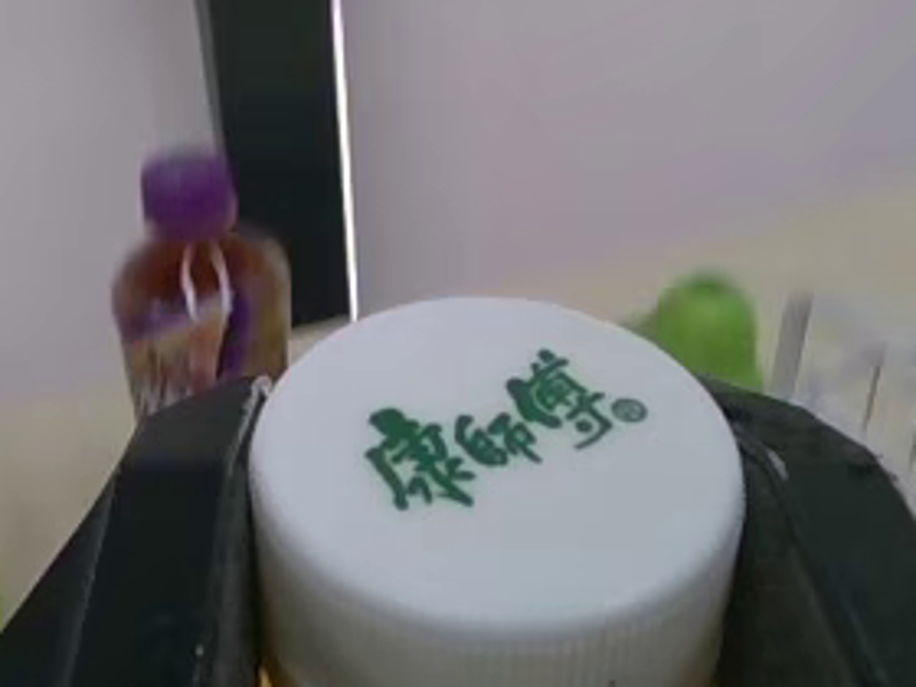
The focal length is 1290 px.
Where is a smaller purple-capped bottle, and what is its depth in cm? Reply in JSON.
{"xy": [201, 302], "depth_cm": 43.3}
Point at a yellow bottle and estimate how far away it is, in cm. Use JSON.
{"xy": [498, 492], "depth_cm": 7.8}
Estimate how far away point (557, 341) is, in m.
0.090
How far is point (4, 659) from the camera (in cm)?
6.7
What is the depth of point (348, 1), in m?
0.699
